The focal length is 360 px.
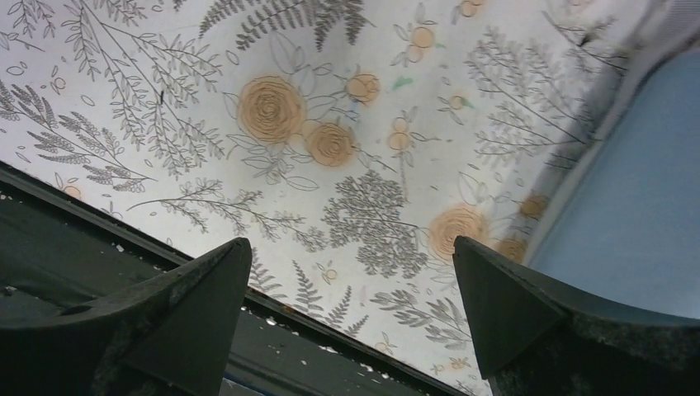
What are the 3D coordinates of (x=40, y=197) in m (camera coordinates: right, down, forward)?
(-0.199, -0.003, 0.224)

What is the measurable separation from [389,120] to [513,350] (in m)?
0.155

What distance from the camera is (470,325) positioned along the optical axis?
0.129 metres

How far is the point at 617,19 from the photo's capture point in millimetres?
207

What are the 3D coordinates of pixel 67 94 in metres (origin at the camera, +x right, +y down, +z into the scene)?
(-0.167, -0.063, 0.206)

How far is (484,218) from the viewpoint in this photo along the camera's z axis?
0.794 feet

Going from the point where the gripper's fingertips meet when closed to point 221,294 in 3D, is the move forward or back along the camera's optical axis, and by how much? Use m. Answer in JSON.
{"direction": "back", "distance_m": 0.032}

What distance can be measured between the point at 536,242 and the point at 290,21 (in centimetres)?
21.2

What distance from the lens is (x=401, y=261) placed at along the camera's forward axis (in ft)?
0.818

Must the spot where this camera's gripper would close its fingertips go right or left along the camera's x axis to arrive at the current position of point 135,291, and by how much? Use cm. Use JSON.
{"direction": "left", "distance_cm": 5.5}

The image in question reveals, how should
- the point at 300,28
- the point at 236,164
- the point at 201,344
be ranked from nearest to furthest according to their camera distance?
the point at 201,344 → the point at 300,28 → the point at 236,164

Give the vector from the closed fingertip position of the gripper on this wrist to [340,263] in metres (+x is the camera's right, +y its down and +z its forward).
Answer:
(-0.008, 0.024, 0.098)

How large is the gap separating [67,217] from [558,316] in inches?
10.86

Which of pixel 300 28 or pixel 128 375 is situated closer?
pixel 128 375

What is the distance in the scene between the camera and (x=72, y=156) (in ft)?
0.712

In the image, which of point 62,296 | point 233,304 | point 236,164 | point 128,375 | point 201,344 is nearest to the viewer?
point 128,375

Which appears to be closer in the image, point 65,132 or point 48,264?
point 65,132

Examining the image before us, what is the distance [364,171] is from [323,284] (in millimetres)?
86

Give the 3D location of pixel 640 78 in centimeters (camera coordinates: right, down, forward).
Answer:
(17.7, -7.6, 21.8)

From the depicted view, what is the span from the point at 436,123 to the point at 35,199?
10.12 inches

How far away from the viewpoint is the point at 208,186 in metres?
0.227

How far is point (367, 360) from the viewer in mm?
274

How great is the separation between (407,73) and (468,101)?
0.042 m

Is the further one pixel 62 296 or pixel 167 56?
pixel 62 296

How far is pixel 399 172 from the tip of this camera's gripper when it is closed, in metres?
0.094

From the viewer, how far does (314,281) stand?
251mm

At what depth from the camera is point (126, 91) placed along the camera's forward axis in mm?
207
